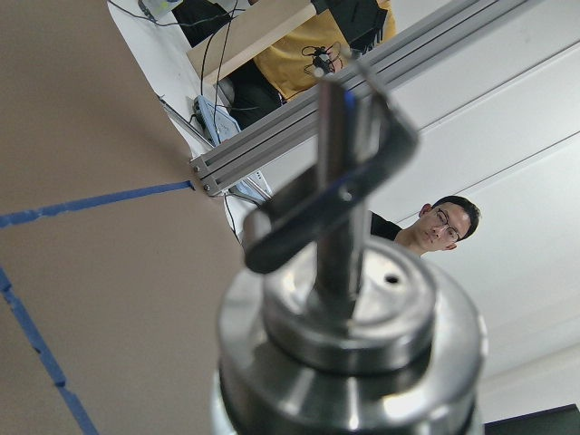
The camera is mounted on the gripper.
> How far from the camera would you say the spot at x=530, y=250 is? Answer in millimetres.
The spot at x=530, y=250 sits about 2391 mm away.
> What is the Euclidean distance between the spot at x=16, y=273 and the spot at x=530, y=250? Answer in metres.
~2.614 m
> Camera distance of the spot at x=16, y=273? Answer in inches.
It's roughly 12.0 in from the lens.
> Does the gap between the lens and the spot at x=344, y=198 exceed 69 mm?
yes
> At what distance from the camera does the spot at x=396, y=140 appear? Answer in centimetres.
12.4 cm or so.
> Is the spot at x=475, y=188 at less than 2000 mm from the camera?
no
